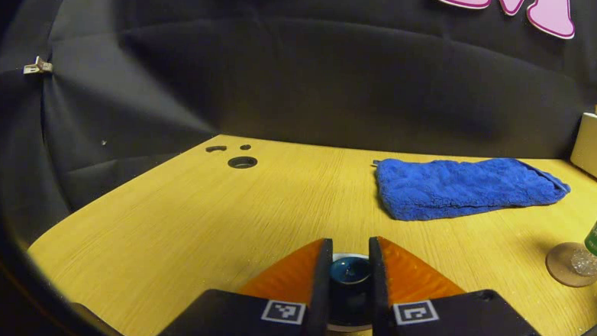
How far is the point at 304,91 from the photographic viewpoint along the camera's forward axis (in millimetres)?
435

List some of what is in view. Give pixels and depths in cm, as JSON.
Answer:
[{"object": "dark blue teacup lid", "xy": [348, 272], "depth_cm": 12.1}]

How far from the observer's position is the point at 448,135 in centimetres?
41.3

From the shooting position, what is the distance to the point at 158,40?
422 millimetres

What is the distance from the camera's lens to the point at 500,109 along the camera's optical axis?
341 millimetres

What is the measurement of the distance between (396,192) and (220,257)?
230mm

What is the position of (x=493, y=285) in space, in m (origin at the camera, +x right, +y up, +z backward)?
(0.172, -0.142, -0.152)

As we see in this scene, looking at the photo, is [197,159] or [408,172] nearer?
[408,172]

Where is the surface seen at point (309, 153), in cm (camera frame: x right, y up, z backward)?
(2.2, 3.4, -49.4)

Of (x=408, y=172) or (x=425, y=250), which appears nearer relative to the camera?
(x=425, y=250)

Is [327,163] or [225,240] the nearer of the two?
[225,240]

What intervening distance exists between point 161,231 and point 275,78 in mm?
351

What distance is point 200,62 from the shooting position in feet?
1.449

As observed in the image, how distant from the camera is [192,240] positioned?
0.804 ft

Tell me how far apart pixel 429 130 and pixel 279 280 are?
43.1 centimetres

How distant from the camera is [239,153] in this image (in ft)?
1.606

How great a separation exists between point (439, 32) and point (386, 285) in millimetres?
414

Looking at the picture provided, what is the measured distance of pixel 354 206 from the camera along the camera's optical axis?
12.54 inches
